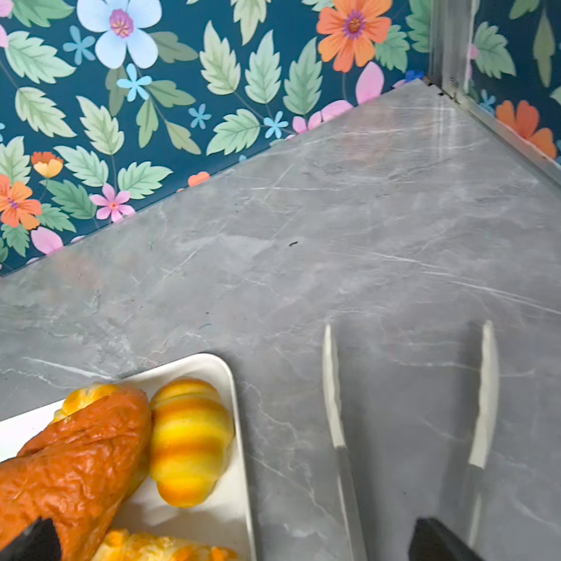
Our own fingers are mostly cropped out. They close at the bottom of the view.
Prompt: The orange-brown triangular pastry @ x=77, y=470 closer than 70 millimetres to the fingertips? True or false?
Response: False

